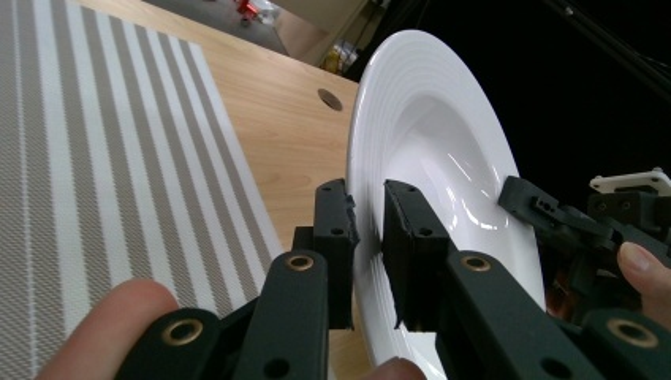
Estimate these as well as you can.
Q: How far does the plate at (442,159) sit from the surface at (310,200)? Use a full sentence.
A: The surface at (310,200) and the plate at (442,159) sit about 0.176 metres from each other.
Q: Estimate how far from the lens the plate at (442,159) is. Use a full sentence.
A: The depth of the plate at (442,159) is 0.211 metres.
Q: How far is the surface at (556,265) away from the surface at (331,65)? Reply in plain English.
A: Straight-line distance, the surface at (556,265) to the surface at (331,65): 2.188 metres.
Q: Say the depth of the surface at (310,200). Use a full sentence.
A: The surface at (310,200) is at a depth of 0.358 metres.
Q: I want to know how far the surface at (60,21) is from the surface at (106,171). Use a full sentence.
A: The 3D distance between the surface at (60,21) and the surface at (106,171) comes to 0.164 metres.
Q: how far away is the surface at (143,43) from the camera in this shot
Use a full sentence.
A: The depth at the surface at (143,43) is 0.342 metres.
